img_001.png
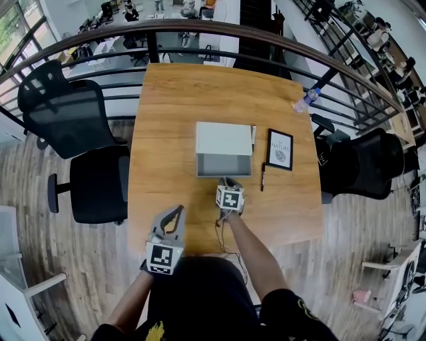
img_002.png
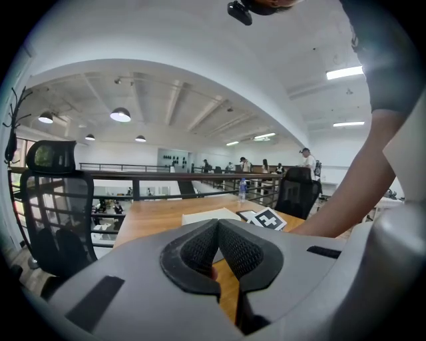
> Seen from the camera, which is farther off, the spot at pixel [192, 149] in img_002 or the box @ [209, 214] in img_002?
The spot at pixel [192, 149] in img_002
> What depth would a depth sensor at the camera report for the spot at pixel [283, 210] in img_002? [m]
Around 1.04 meters
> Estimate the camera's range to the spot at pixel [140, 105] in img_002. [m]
Around 3.37 meters
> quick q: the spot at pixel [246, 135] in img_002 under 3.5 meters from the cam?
No
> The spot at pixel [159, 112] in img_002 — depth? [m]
Around 4.24 meters
